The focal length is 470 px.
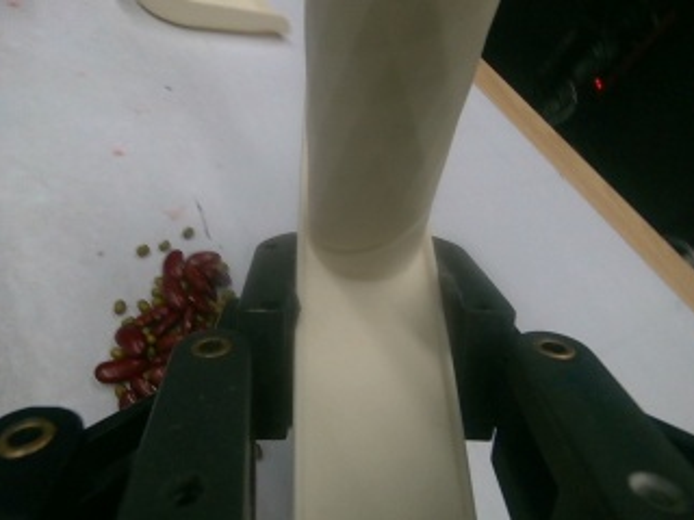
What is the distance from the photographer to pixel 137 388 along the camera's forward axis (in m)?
0.152

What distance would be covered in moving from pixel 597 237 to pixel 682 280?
4.00 inches

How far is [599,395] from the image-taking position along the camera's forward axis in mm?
64

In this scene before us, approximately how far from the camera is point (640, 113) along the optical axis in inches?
62.29

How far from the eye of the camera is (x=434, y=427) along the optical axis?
0.248 feet

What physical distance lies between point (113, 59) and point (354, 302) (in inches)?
9.55

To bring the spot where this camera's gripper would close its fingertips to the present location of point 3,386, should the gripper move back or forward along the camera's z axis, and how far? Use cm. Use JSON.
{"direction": "forward", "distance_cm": 2.6}

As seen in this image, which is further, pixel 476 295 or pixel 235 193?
pixel 235 193

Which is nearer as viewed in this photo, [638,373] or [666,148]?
[638,373]

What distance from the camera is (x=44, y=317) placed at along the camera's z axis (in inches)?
6.16

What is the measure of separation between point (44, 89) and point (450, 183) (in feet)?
0.767

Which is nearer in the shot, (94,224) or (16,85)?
(94,224)

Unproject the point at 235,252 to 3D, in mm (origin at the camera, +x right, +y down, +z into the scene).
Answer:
(-50, -3, 207)

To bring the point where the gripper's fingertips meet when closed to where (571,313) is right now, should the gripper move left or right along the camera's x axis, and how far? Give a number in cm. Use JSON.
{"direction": "right", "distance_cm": 12.5}

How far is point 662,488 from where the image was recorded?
0.050m

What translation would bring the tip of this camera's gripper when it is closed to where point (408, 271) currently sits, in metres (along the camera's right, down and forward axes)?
(0.010, -0.004, -0.018)

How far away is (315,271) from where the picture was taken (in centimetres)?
9.4

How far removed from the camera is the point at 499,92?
1.569 feet

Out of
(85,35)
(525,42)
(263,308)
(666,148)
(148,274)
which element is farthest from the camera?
(666,148)

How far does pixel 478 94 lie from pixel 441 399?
15.11 inches

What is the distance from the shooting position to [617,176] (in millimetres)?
1653

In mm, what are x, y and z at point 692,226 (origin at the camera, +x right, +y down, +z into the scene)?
(1026, -100, 1459)

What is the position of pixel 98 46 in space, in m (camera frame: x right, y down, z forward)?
(-0.140, -0.121, 0.256)

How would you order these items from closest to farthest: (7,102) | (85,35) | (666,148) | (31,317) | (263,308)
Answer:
(263,308), (31,317), (7,102), (85,35), (666,148)

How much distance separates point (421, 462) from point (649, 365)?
257 millimetres

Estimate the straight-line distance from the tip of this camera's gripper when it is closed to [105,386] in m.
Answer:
0.097

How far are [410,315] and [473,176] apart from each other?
0.840ft
